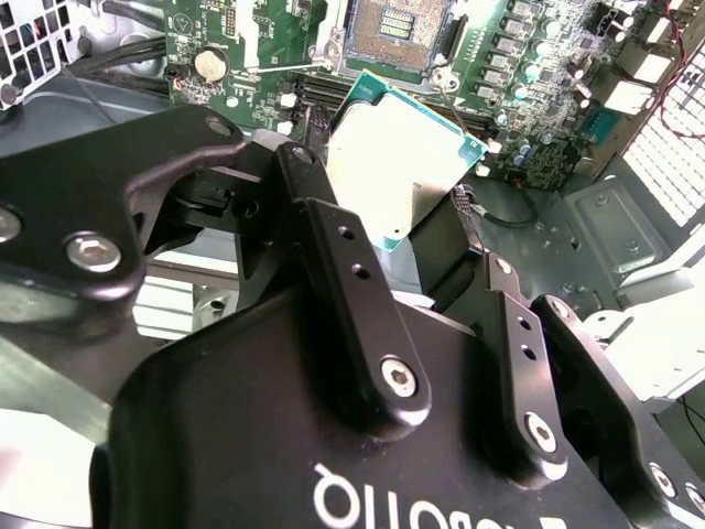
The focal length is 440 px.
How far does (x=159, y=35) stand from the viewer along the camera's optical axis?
0.295 m

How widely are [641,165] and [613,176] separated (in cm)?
2.2

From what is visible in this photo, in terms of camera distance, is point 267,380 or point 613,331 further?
point 613,331

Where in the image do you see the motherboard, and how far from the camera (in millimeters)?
(209, 17), 271 millimeters

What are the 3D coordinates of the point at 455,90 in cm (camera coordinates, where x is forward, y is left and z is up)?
(29.7, -7.2, 11.7)

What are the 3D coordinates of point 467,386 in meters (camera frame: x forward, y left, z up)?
(0.084, -0.023, -0.024)

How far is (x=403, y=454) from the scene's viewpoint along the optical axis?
0.066 meters

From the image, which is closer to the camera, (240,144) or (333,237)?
(333,237)

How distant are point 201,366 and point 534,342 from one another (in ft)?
0.231

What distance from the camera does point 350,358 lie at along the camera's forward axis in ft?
0.222

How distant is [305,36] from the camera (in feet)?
0.909

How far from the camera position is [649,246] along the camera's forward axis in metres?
0.236

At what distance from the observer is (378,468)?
0.204ft

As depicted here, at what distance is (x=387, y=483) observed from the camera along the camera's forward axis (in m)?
0.061

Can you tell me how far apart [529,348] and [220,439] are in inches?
2.62

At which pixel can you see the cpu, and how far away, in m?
(402, 165), 0.146 m

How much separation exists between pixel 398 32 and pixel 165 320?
402 mm

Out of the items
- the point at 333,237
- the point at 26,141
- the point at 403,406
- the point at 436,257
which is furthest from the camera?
the point at 26,141

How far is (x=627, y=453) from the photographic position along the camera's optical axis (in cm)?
9.2
